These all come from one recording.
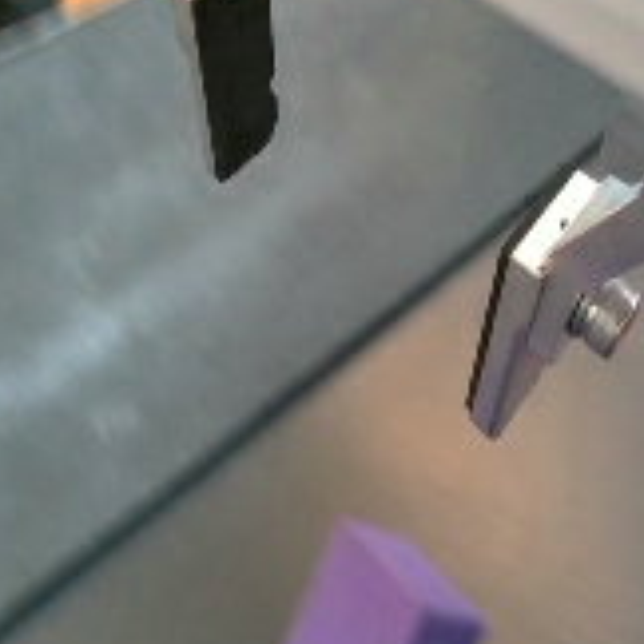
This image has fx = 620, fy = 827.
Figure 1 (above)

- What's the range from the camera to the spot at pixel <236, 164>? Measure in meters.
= 0.180
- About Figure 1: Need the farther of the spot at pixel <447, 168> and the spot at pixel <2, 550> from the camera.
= spot at pixel <447, 168>
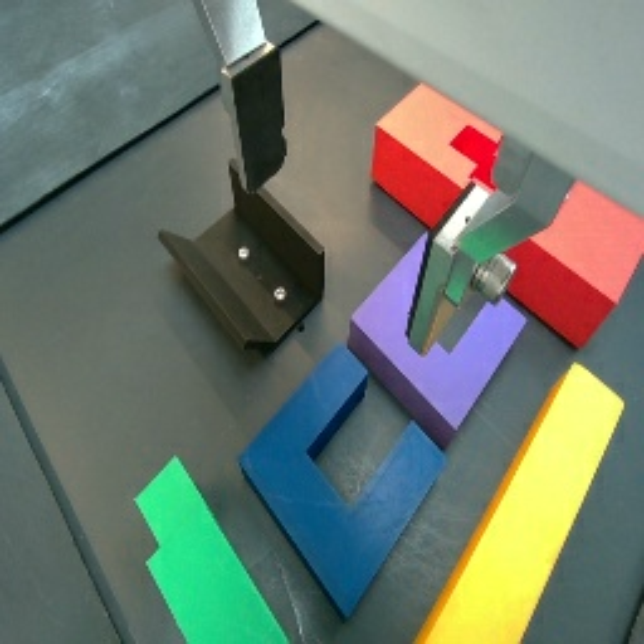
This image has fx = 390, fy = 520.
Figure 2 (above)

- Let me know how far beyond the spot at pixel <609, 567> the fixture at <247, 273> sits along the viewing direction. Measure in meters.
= 0.098
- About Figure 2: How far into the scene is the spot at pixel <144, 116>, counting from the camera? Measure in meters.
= 0.445
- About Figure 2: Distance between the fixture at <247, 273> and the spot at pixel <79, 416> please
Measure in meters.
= 0.161
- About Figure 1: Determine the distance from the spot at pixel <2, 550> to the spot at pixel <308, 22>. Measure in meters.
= 0.294
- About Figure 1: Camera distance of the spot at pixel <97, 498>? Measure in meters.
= 0.294
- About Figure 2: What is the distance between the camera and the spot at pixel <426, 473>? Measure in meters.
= 0.256
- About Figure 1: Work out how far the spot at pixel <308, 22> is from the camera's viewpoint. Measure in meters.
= 0.410
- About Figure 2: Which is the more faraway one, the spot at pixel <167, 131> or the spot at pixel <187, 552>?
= spot at pixel <167, 131>
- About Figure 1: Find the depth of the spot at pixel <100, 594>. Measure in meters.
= 0.277
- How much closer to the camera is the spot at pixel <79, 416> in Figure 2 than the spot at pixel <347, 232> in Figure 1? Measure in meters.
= 0.068
